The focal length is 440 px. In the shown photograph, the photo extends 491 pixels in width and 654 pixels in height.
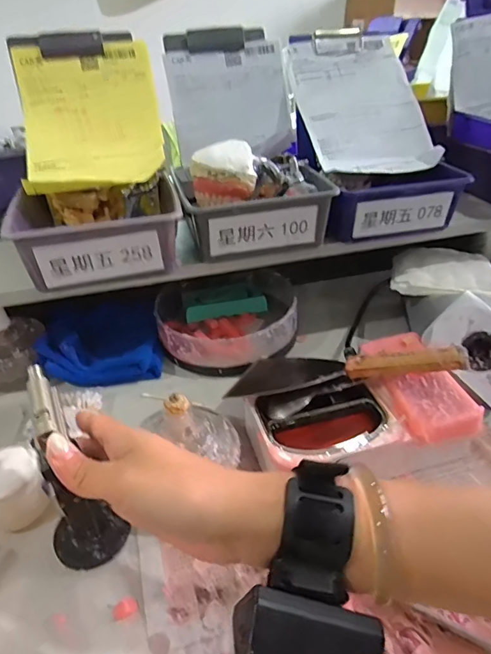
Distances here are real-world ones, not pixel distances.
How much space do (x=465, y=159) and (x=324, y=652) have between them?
0.657 metres

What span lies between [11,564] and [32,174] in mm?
370

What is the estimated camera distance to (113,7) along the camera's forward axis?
699 millimetres

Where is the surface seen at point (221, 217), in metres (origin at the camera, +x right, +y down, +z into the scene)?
(-0.024, -0.108, 0.432)

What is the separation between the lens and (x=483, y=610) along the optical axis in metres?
0.234

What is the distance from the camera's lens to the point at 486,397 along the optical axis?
1.492ft

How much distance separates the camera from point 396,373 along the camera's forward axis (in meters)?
0.398

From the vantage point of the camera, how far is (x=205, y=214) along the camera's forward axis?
1.397 feet

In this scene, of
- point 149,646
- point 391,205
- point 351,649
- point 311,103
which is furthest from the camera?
point 311,103

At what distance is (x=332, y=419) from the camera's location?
0.404m

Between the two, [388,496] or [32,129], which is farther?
[32,129]

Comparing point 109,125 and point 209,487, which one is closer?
point 209,487

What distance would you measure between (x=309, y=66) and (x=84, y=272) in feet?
1.312

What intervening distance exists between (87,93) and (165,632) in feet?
1.788

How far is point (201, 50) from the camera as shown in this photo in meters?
0.533

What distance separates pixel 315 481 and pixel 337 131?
457 millimetres

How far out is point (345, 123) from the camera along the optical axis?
1.822ft

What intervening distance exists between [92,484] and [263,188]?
0.399m

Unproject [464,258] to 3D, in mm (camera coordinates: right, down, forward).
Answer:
(295, -92, 603)

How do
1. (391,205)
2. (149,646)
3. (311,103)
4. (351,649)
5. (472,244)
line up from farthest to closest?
(472,244), (311,103), (391,205), (149,646), (351,649)

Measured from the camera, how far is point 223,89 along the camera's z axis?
1.797 feet

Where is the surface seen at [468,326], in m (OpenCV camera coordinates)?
(0.227, -0.001, 0.456)

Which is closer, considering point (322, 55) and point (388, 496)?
point (388, 496)
